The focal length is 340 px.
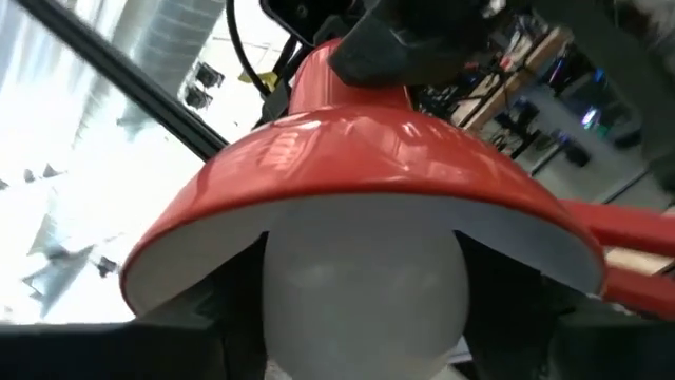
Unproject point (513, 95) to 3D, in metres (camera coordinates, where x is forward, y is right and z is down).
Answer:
(1.606, 0.833, -0.447)

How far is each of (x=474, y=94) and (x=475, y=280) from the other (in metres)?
1.98

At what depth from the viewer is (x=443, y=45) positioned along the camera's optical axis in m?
0.13

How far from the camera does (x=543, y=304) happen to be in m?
0.07

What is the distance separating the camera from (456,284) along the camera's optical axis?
8.5 cm

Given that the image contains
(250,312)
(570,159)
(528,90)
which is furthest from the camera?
(570,159)

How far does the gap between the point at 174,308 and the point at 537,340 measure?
2.70 inches

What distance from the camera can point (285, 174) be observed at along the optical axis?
6.7cm

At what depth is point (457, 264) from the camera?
0.284 feet

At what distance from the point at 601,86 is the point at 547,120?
1.454 feet

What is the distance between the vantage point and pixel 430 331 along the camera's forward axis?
82 millimetres

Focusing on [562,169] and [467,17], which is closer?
[467,17]

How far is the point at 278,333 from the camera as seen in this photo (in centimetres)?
8.1

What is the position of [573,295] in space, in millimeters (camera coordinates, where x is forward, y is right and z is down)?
(67, 47, 21)

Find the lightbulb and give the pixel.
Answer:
(364, 290)

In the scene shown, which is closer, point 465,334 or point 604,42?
point 465,334

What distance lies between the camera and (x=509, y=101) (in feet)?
5.32

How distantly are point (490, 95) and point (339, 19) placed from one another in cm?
169.7
